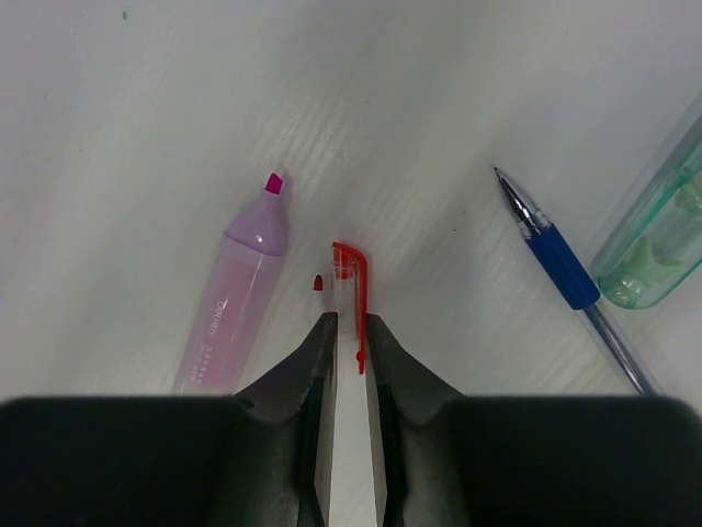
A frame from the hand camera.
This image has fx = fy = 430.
The pink highlighter pen at (235,302) vs. the pale green cap at (659,235) — which is nearer the gripper?
=> the pink highlighter pen
The blue pen at (558,264) vs. the red clip at (351,279) — which is nearer the gripper?
=> the red clip
